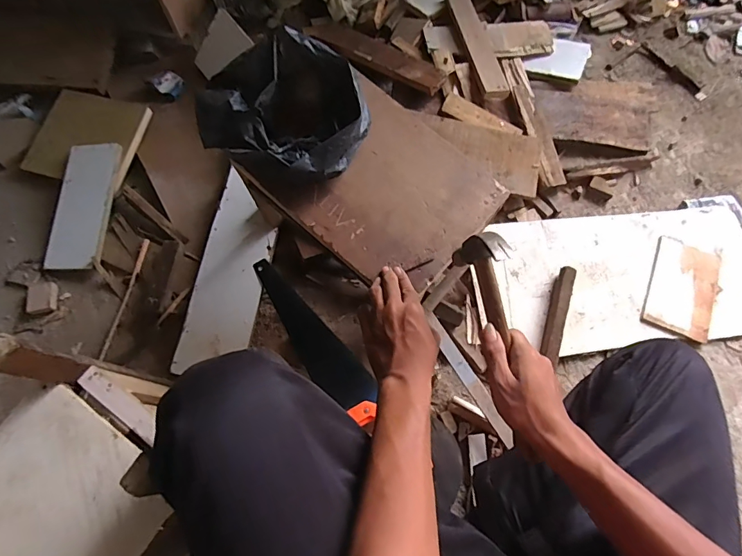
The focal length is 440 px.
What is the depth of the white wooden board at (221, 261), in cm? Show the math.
Edges: (234, 168), (175, 374)
Actual size ≈ 38.5 cm
Size in the image = √((234 − 175)² + (374 − 168)²) = 214 px
Depth = focal length × actual size ÷ size in the image = 440 × 38.5 ÷ 214 = 79.2 cm
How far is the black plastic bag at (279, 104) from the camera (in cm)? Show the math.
Edges: (195, 109), (368, 109)
Actual size ≈ 22.4 cm
Size in the image = 368 − 195 = 173 px
Depth = focal length × actual size ÷ size in the image = 440 × 22.4 ÷ 173 = 57.0 cm
